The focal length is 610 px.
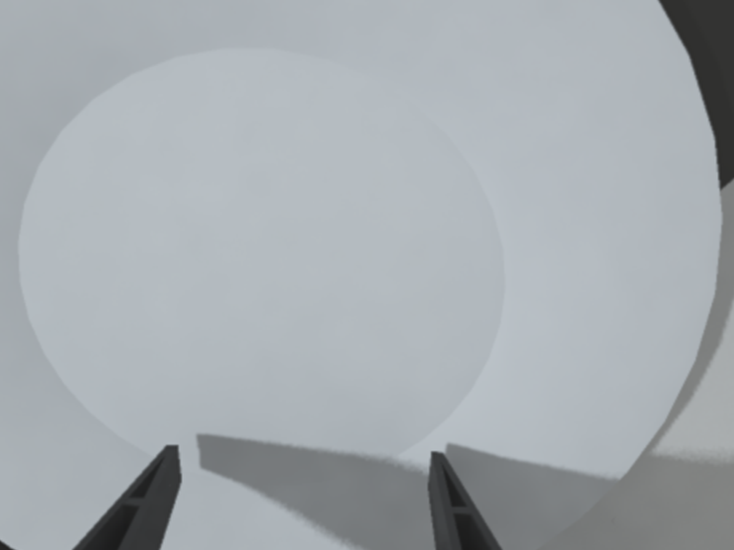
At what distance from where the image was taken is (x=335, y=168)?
0.445 feet

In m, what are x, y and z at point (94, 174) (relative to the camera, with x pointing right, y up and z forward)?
(-0.061, 0.023, 0.135)

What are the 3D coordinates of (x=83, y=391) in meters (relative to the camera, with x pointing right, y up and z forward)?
(-0.075, -0.031, 0.159)

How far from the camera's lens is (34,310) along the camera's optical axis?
0.487 feet

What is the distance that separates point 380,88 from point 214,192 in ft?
0.143

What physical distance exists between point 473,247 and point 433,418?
5.0 cm

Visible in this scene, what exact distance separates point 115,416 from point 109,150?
7.4 centimetres

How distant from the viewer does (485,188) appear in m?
0.138

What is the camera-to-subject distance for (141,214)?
0.139 m

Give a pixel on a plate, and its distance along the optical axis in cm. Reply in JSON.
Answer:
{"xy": [270, 254], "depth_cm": 14.4}

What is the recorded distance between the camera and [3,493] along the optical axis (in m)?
0.162

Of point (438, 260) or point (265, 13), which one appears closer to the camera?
point (265, 13)

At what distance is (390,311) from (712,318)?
0.275ft

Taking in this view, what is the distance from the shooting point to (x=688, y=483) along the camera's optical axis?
183 mm

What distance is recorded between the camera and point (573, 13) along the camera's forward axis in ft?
0.379

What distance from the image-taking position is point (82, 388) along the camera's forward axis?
6.24 inches
